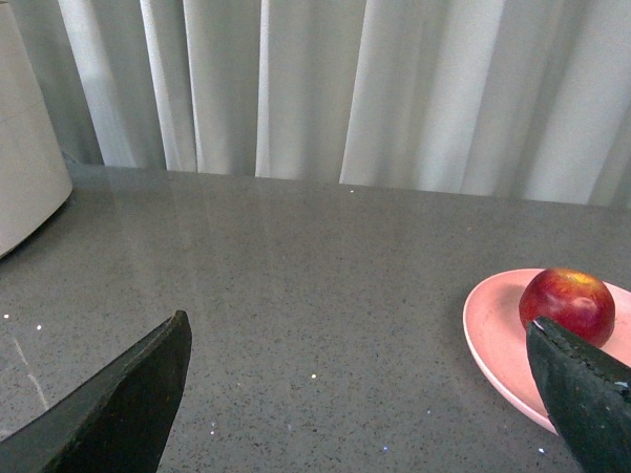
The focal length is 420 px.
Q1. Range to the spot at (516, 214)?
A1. 26.2 inches

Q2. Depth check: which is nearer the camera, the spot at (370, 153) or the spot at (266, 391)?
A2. The spot at (266, 391)

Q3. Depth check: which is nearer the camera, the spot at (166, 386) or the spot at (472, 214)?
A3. The spot at (166, 386)

